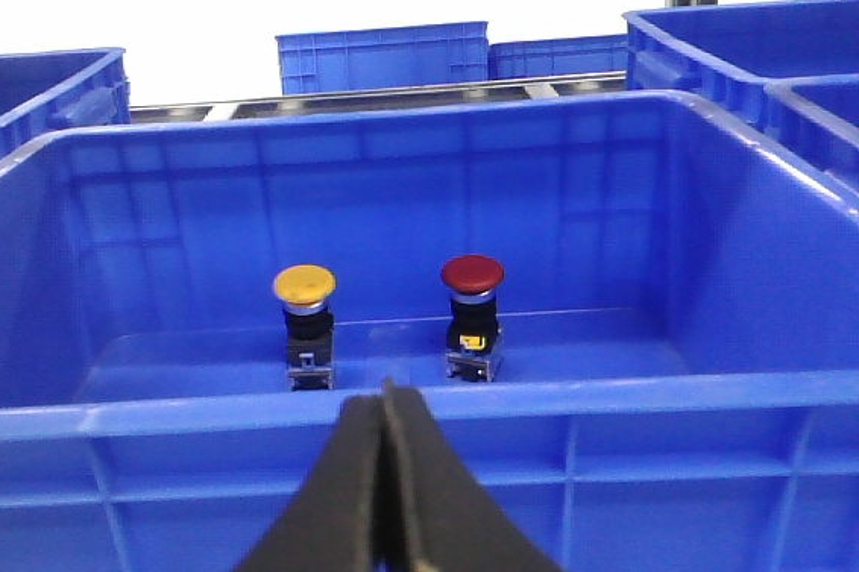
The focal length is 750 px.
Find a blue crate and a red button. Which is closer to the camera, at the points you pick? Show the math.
Blue crate: pixel (117, 421), depth ≈ 21.5 cm
Red button: pixel (472, 273), depth ≈ 46.4 cm
Depths: 21.5 < 46.4
Closer: blue crate
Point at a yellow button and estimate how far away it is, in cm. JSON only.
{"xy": [305, 286], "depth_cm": 46.5}
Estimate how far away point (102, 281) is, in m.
0.542
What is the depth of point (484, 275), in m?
0.462
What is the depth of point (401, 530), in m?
0.085
